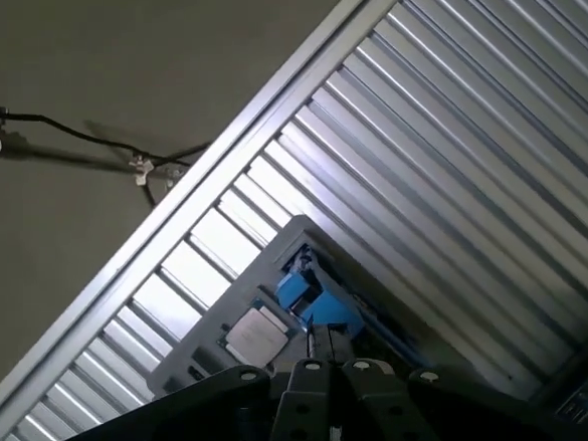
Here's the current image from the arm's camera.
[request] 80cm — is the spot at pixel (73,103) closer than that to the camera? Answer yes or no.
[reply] no
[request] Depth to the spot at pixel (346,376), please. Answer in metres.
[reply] 0.106
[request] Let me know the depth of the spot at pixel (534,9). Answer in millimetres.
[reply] 335
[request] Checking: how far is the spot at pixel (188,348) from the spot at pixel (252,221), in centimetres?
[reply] 12.5
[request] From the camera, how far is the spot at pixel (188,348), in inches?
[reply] 13.6
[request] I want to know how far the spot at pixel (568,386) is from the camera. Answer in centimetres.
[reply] 32.8
